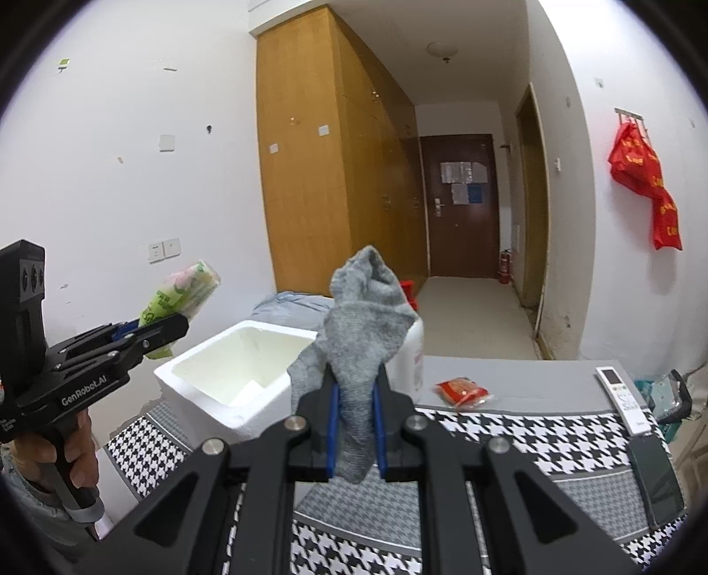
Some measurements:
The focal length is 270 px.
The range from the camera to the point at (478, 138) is 2.93 m.
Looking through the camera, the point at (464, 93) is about 2.54 m away.
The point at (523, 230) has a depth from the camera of 2.38 m.
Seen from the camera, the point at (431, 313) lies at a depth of 2.64 m.
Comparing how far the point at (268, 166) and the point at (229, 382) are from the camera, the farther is the point at (268, 166).
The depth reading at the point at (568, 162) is 1.00 m.
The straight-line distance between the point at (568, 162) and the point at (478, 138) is 2.46 m.
